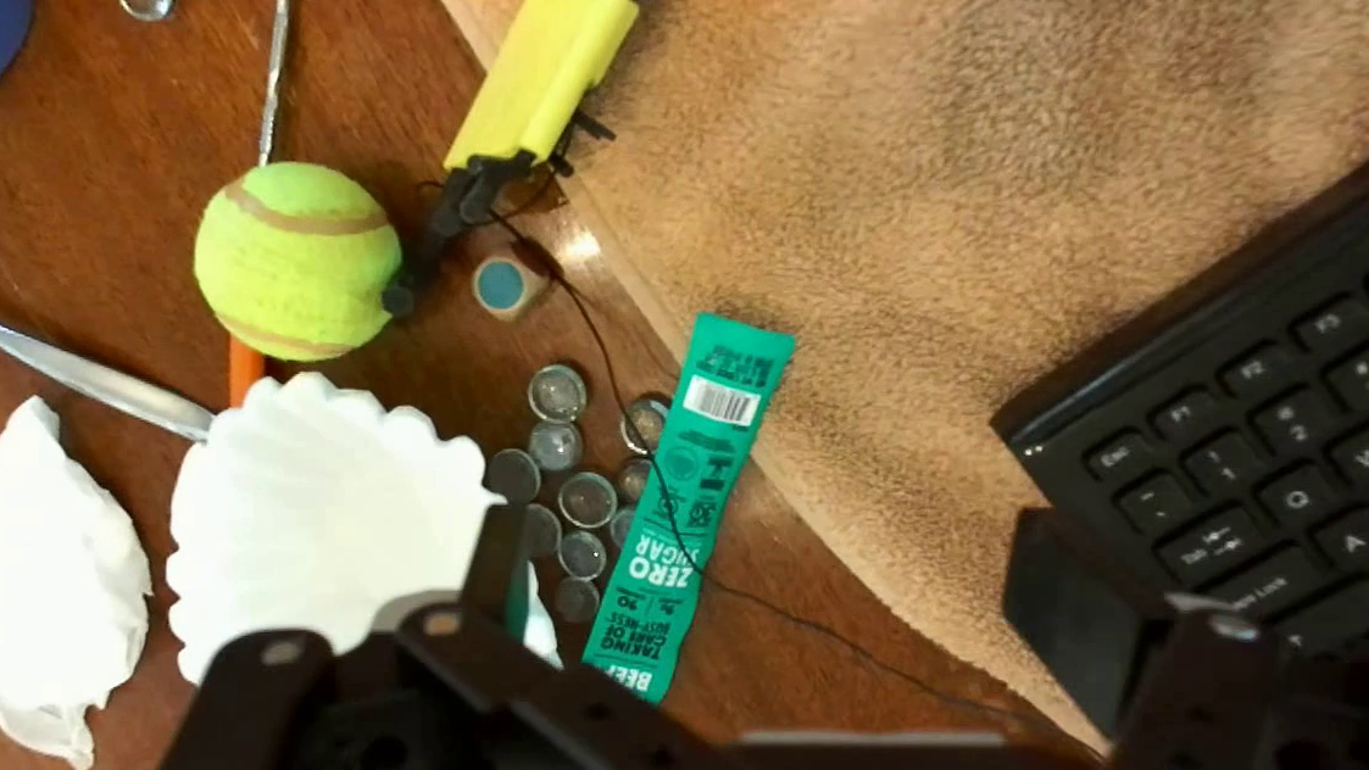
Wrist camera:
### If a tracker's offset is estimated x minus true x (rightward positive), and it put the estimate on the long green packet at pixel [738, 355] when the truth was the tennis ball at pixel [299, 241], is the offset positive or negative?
positive

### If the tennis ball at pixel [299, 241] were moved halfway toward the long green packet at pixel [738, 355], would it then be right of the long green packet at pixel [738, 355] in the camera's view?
no

